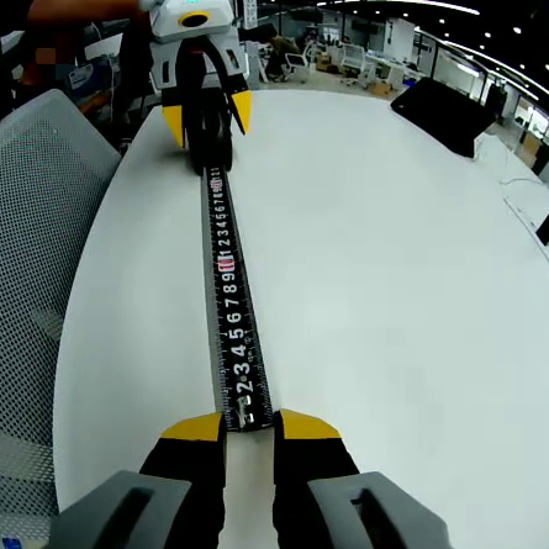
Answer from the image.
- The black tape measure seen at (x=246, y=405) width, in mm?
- A grasp on the black tape measure seen at (x=246, y=405) requires a jaw opening of about 26 mm.
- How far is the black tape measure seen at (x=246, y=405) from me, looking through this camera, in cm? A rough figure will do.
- From the viewpoint of this photo, the black tape measure seen at (x=246, y=405) is 12 cm away.
